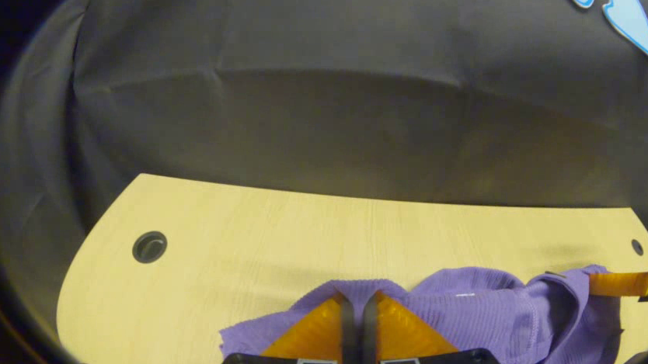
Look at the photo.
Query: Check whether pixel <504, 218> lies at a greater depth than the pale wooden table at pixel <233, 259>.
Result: Yes.
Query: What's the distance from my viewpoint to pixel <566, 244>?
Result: 25.4 cm.
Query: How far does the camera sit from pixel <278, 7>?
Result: 23.3 cm.
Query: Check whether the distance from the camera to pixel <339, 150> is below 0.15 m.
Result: No.
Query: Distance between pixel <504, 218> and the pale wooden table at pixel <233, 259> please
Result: 41.0 cm.
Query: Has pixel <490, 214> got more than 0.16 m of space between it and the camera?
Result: Yes.
